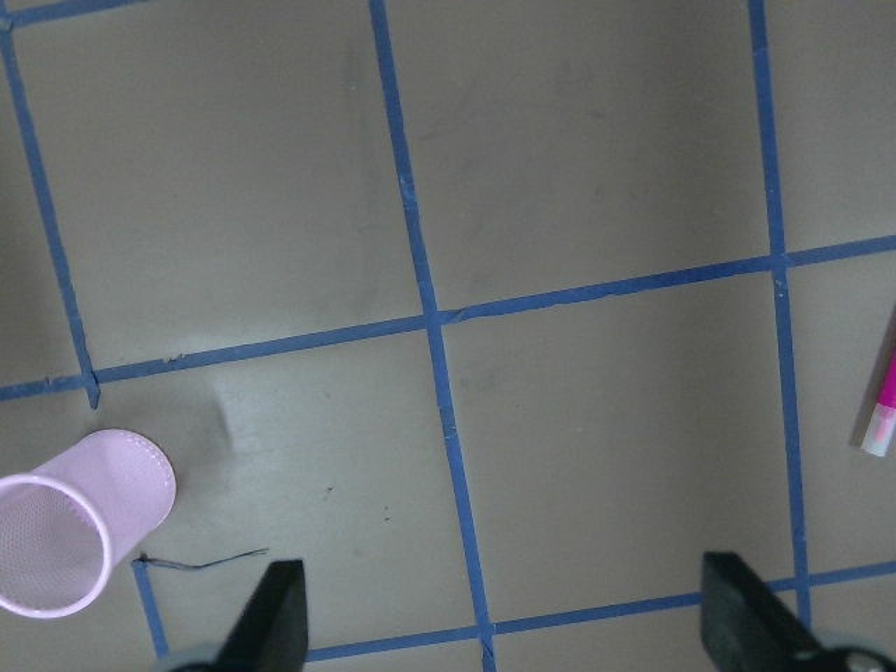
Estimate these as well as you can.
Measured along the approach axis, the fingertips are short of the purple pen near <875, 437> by thirty centimetres.
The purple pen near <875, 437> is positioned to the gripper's right.
